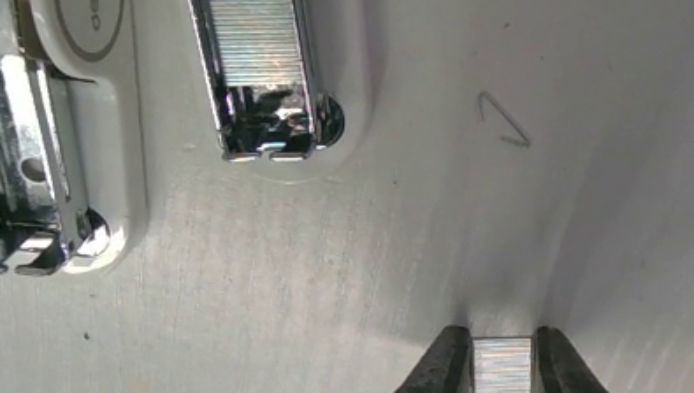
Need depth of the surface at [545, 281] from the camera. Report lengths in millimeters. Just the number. 140
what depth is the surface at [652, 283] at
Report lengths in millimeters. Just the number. 137
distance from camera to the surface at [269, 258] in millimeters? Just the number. 147
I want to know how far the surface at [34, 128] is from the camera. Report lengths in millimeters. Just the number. 129
